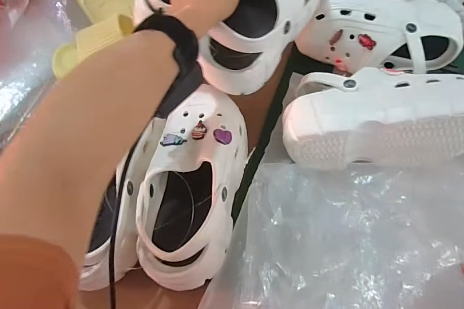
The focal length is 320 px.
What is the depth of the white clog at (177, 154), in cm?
38.4
